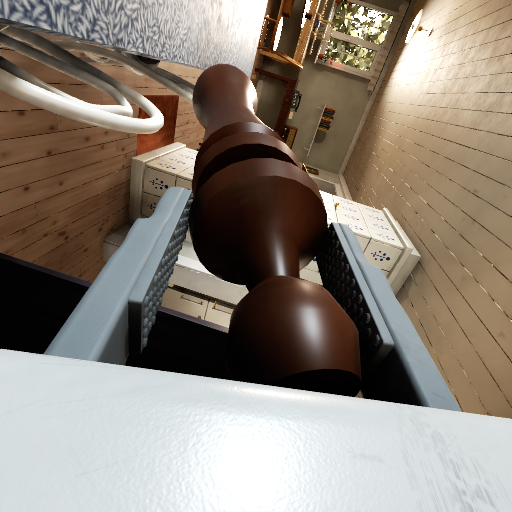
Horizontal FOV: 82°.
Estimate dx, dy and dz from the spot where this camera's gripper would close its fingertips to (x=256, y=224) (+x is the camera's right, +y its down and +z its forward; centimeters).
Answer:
(-0.1, 0.6, -3.1)

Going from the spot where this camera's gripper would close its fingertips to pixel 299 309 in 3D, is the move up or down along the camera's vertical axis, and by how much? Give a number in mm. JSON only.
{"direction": "down", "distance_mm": 32}

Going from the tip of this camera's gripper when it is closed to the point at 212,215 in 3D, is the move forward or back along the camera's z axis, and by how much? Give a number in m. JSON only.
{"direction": "back", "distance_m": 0.027}

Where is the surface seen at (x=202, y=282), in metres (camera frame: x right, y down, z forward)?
(-0.395, 0.196, 2.160)

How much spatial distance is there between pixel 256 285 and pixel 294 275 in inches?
0.59

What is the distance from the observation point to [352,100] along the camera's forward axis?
5691 mm

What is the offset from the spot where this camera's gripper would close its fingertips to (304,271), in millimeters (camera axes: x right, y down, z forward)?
(390, 143, 2215)

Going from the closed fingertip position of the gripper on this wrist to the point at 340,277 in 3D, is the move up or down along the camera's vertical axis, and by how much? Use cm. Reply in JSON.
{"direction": "down", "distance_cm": 2.7}

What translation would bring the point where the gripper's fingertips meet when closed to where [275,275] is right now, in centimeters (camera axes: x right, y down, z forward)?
(0.6, 2.5, -4.2)

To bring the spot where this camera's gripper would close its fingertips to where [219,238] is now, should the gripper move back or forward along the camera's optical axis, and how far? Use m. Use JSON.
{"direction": "back", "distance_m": 0.025}

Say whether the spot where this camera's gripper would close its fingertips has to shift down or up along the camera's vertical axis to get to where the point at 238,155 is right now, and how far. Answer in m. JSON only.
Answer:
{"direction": "up", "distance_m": 0.031}

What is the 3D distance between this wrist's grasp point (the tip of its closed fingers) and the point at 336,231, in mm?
38

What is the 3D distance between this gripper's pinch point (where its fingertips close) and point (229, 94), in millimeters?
156

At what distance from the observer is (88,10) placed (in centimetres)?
43.8

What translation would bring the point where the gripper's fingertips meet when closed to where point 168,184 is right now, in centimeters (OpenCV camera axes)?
(-65.9, -51.9, 205.5)

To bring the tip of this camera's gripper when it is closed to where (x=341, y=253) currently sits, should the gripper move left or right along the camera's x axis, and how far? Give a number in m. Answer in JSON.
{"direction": "right", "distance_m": 0.033}

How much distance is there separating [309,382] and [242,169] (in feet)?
0.269

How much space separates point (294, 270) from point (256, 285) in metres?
0.016

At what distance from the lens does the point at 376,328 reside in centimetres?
8.6

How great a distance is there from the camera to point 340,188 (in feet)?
17.444
